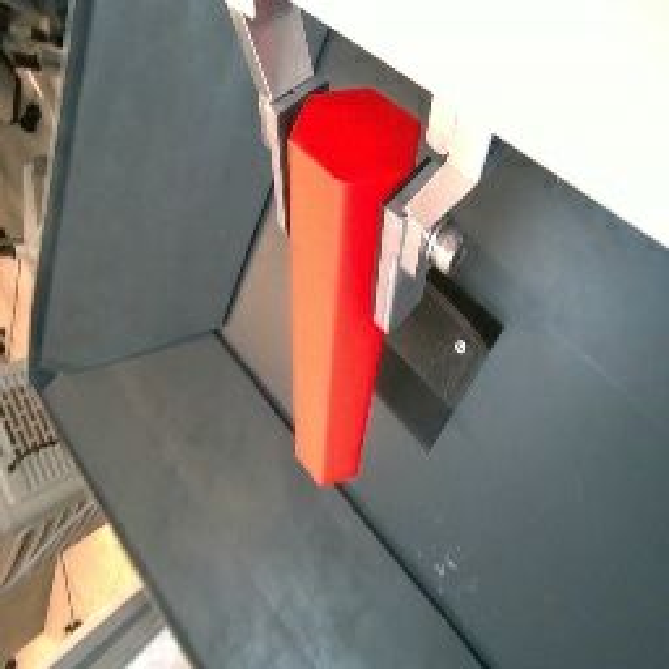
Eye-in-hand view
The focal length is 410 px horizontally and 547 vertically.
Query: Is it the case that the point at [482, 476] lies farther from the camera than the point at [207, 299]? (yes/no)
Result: no
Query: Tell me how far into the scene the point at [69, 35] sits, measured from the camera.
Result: 389 mm
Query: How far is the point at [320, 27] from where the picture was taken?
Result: 406 mm
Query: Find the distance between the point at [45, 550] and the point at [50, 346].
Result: 892 mm
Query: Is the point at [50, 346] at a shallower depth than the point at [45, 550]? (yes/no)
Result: yes
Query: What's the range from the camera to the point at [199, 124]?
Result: 429 mm
